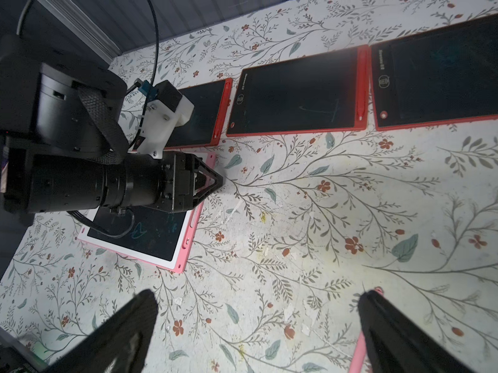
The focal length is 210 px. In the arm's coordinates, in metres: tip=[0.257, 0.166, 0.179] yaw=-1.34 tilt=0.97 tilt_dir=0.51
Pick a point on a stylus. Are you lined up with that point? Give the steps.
Stylus: at (358, 355)
Spot straight below the gripper: (316, 296)
Gap right in the picture ~ 0.034 m
Gap up in the picture ~ -0.046 m
Picture right, in the arm's axes = (cos(yaw), sin(yaw)) = (cos(-1.34), sin(-1.34)) = (0.229, -0.973)
Picture up, in the arm's axes = (-sin(yaw), cos(yaw)) = (0.973, 0.229)
Move = gap right * picture right + gap up * picture up = 0.034 * (0.229, -0.973) + (-0.046) * (0.973, 0.229) = (-0.037, -0.044) m
Target = tip + move = (0.257, 0.166) + (-0.037, -0.044) = (0.220, 0.122) m
Distance to move = sqrt((-0.037)**2 + (-0.044)**2) = 0.057 m
Lined up (within 0.02 m)? 0.057 >= 0.02, so no
